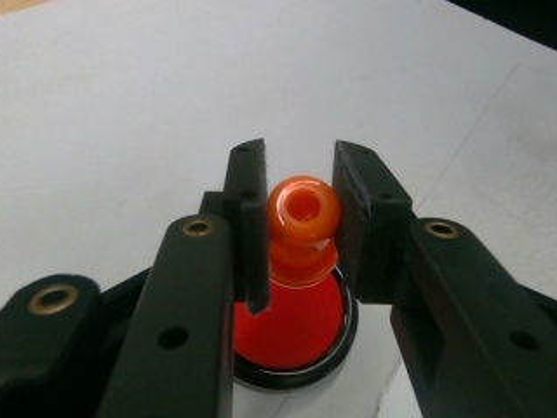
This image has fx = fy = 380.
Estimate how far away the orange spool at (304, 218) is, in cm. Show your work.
Actual size ≈ 3.1 cm
Edges: (304, 176), (304, 286)
Size in the image = 286 − 176 = 110 px
Depth = focal length × actual size / size in the image = 380 × 3.1 / 110 = 10.7 cm
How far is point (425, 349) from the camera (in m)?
0.07
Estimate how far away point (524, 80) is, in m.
0.32
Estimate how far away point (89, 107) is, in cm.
21.9
